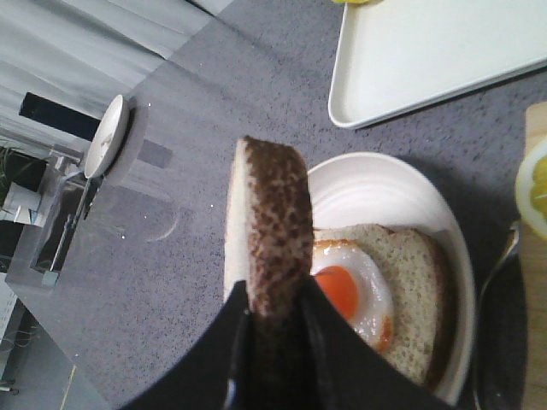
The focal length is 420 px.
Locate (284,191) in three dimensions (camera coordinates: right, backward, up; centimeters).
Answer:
(0.3, -9.6, 0.1)

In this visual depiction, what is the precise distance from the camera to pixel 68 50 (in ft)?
3.016

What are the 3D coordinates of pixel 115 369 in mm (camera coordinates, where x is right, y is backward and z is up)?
(-187, -511, -210)

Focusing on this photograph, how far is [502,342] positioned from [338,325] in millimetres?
140

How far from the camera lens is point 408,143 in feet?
0.901

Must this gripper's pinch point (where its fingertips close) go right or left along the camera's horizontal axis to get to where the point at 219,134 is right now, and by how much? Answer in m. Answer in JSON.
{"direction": "left", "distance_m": 0.066}

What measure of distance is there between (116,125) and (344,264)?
33.35 inches

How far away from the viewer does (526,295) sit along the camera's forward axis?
175mm

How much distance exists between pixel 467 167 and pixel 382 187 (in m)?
0.050

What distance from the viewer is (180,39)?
2.623 feet

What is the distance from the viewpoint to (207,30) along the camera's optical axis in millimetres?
712

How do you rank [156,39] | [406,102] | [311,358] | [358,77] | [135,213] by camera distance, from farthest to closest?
[156,39]
[135,213]
[358,77]
[406,102]
[311,358]

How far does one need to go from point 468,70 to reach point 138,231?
507 mm

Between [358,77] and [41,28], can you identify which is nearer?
[358,77]

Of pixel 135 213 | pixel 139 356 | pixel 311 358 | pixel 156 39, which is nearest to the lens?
pixel 311 358

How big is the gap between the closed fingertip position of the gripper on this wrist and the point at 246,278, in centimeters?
2.8

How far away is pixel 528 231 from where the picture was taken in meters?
0.183

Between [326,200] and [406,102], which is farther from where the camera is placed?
[326,200]

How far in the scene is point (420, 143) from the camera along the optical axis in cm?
26.7

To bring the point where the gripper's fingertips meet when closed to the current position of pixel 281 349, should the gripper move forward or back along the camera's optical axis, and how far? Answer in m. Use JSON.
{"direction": "back", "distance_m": 0.029}

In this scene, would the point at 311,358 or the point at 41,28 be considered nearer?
the point at 311,358

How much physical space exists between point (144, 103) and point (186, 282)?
545 mm

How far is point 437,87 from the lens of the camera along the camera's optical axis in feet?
0.881

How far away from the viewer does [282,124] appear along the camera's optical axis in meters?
0.408

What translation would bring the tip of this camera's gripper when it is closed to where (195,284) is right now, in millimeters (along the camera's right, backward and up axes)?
(-80, -311, -59)

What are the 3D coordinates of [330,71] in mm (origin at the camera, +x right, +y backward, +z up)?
(53, -378, 111)

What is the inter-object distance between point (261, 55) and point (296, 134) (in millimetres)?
170
